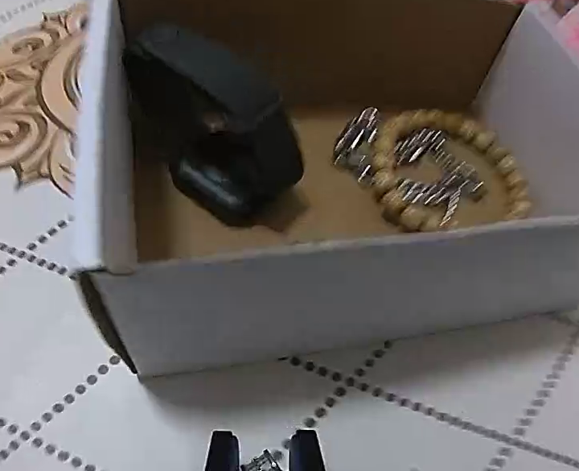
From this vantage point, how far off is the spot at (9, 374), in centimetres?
14.0 cm.
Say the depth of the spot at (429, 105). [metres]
0.232 m.
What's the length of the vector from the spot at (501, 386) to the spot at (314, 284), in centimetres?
9.7 cm.
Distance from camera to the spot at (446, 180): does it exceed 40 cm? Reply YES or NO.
NO.
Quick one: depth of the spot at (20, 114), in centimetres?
20.5 cm.
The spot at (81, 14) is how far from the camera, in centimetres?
25.6 cm.
